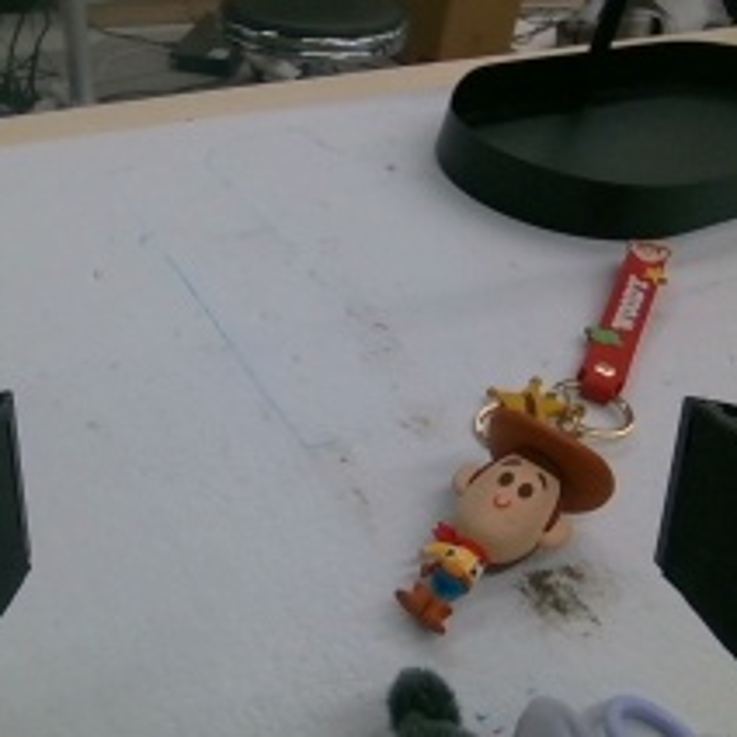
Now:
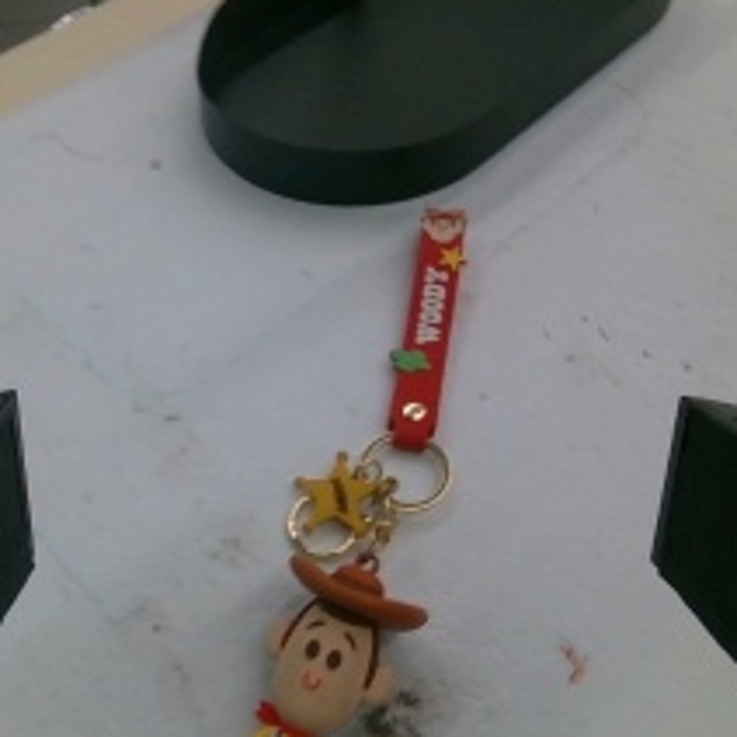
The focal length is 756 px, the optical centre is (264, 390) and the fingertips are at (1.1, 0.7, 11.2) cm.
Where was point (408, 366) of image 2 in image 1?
[602, 340]
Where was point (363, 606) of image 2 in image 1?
[561, 451]
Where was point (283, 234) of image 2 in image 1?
[495, 236]
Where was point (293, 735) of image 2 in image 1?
[471, 549]
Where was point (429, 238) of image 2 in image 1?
[634, 257]
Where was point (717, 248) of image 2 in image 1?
out of view
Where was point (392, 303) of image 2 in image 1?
[588, 300]
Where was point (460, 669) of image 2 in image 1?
[625, 566]
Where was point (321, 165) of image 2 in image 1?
[544, 184]
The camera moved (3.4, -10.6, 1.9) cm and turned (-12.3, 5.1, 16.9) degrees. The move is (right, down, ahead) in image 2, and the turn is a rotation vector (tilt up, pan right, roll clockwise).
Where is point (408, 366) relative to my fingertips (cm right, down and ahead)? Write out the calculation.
Same point in image 1: (602, 340)
Lens distortion: small
With the camera's turn undone = (602, 340) rotated by (12.3, -5.1, -16.9) degrees = (487, 89)
Parallax in y = 89 − 366 = -277 px
Pixels from centre = 89 − 390 = -301 px
Depth = (focal length × move down − pixels from centre × move ahead) ÷ parallax = (756 × (-10.6) − (-301) × 1.9) ÷ (-277) = (-8013.6 − (-571.9)) ÷ (-277) = -7441.7 ÷ (-277) = 26.9 cm
Right of the camera = (x − centre x) × depth ÷ focal length = (408 − 264) × 26.9 ÷ 756 = 5.1 cm
Down from the camera = (y − centre y) × depth ÷ focal length = (366 − 390) × 26.9 ÷ 756 = -0.9 cm
Offset = (right, down, depth) − fingertips = (5.1, -0.9, 26.9) − (1.1, 0.7, 11.2) = (4.0, -1.6, 15.7) cm
Between the fingers? no
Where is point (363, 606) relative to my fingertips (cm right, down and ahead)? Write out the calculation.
Same point in image 1: (561, 451)
Lens distortion: small
With the camera's turn undone = (561, 451) rotated by (12.3, -5.1, -16.9) degrees = (472, 212)
Parallax in y = 212 − 606 = -394 px
Pixels from centre = 212 − 390 = -178 px
Depth = (focal length × move down − pixels from centre × move ahead) ÷ parallax = (756 × (-10.6) − (-178) × 1.9) ÷ (-394) = (-8013.6 − (-338.2)) ÷ (-394) = -7675.4 ÷ (-394) = 19.5 cm
Right of the camera = (x − centre x) × depth ÷ focal length = (363 − 264) × 19.5 ÷ 756 = 2.6 cm
Down from the camera = (y − centre y) × depth ÷ focal length = (606 − 390) × 19.5 ÷ 756 = 5.6 cm
Offset = (right, down, depth) − fingertips = (2.6, 5.6, 19.5) − (1.1, 0.7, 11.2) = (1.5, 4.9, 8.3) cm
Between the fingers? no
